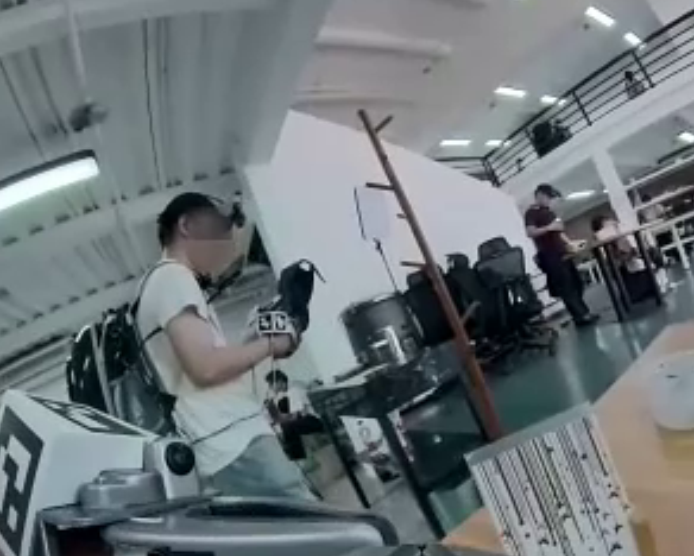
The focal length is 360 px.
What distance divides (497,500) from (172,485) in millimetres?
183

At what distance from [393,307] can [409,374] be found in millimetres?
1568

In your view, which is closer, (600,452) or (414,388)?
(600,452)

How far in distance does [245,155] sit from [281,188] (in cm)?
37.7

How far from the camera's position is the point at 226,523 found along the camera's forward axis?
108 mm

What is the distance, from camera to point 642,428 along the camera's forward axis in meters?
0.313

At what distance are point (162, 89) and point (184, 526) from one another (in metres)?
2.589

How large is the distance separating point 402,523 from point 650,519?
72.16 inches

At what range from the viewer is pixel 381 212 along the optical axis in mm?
2722

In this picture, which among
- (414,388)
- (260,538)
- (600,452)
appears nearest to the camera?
(260,538)

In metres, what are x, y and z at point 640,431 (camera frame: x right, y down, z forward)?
(0.352, 0.173, 0.313)

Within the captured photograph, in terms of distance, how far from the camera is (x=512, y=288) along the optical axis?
306.4cm

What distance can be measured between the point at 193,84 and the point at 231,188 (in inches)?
43.76

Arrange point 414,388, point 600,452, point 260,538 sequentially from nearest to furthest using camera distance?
point 260,538 < point 600,452 < point 414,388

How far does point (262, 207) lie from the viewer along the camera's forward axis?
2.821 m

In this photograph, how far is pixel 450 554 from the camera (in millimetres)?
74

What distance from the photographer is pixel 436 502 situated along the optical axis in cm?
125.1

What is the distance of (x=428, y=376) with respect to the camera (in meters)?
1.404

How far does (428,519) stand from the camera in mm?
1215

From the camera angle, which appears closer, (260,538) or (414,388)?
(260,538)

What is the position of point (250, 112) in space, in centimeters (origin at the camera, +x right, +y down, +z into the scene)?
(-66.1, -111.6, 244.5)

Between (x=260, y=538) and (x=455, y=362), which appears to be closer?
(x=260, y=538)

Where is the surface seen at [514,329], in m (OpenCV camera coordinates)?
(1.513, 0.428, 3.000)
